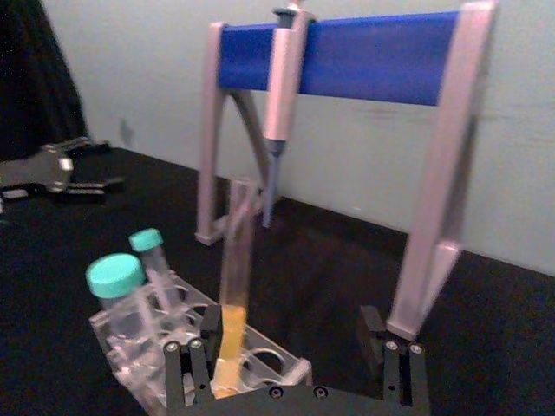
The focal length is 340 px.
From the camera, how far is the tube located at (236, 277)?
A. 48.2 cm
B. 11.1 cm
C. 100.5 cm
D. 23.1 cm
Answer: D.
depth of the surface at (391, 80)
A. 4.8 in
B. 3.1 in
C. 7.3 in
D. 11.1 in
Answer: D.
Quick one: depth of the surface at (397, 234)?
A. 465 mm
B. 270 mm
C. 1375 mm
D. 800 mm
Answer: A.
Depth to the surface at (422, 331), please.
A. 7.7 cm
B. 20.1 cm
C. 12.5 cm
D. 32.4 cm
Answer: D.
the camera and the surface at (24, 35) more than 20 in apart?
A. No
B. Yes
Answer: B.
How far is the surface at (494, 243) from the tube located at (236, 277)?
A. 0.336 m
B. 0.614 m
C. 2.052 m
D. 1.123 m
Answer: A.
